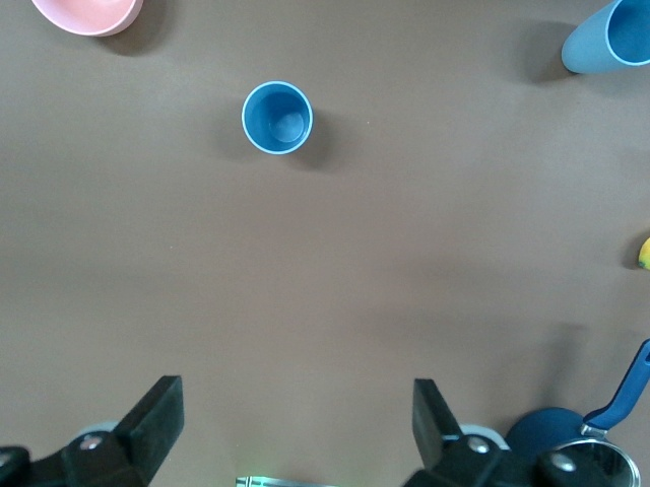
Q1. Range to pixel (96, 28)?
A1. 479 millimeters

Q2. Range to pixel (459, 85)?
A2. 530 millimeters

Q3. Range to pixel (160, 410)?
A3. 130 millimeters

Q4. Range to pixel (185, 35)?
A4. 514 millimeters

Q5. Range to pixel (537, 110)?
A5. 538 millimeters

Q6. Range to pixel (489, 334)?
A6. 618 millimeters

